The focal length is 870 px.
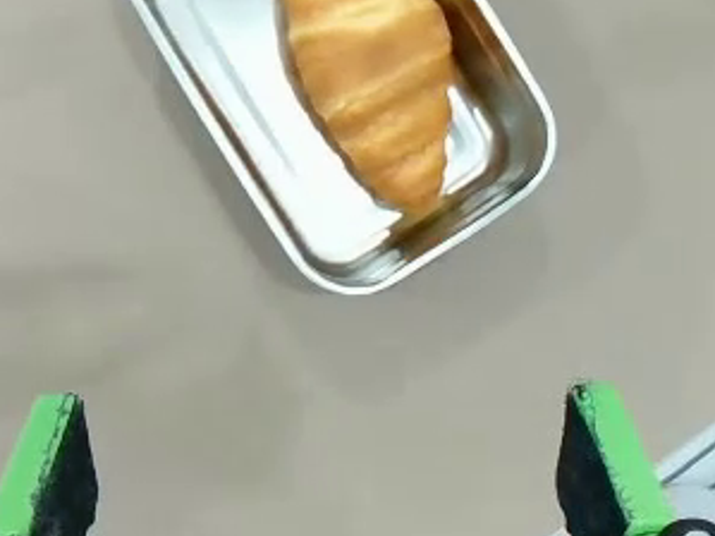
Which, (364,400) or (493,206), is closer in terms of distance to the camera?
(493,206)

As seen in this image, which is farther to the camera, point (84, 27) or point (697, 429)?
point (697, 429)

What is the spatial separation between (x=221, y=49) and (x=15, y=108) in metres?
0.099

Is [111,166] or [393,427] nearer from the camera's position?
[111,166]

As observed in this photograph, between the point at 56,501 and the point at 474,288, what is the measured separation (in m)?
0.315

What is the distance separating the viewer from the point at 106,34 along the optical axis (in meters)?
0.374

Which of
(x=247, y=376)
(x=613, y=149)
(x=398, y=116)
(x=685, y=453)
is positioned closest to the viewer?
(x=398, y=116)

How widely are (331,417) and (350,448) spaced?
18mm

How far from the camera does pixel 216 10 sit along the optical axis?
38.2cm

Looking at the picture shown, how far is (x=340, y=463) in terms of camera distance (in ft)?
1.332

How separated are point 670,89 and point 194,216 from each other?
252 millimetres

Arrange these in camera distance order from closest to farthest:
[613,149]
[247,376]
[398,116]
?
[398,116], [247,376], [613,149]

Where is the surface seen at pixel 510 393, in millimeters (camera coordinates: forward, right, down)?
(420, 75, 62)

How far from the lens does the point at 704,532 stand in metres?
0.100

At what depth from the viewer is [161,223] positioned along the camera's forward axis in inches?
15.11

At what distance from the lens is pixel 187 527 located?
394 millimetres

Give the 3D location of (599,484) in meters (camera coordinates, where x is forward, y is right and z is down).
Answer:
(0.119, 0.035, 0.032)

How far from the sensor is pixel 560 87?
0.416 m

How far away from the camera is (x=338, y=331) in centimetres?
40.2

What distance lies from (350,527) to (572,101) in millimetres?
235

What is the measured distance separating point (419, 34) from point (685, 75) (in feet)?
0.543

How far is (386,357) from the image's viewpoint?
40.7 centimetres

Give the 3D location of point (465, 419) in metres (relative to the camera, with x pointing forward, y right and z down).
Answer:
(0.417, 0.053, 0.074)
